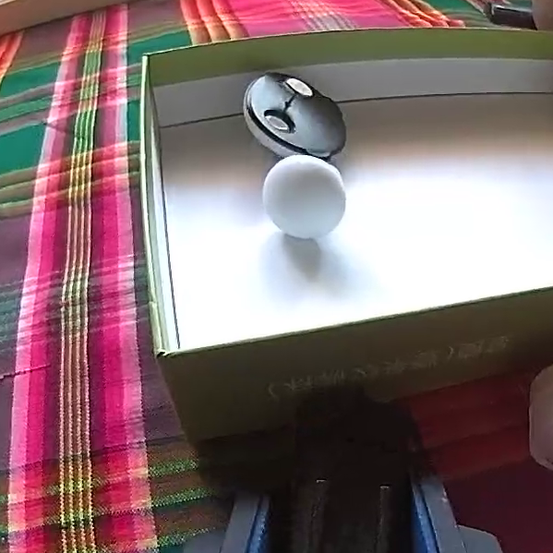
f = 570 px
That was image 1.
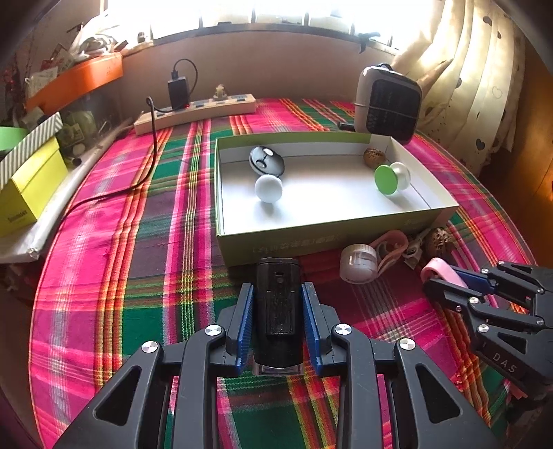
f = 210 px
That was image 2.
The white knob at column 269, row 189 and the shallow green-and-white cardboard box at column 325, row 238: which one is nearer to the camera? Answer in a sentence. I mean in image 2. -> Pretty sure it's the shallow green-and-white cardboard box.
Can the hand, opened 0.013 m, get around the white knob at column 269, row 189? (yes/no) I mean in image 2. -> no
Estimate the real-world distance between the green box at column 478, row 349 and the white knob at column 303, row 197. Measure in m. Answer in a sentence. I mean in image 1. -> My estimate is 0.067 m.
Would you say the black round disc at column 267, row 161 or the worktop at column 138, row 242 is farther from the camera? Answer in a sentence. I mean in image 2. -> The black round disc is more distant.
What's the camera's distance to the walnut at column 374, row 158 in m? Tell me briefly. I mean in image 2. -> About 0.233 m from the camera.
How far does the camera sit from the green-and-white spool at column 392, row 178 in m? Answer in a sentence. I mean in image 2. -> I'd estimate 0.194 m.
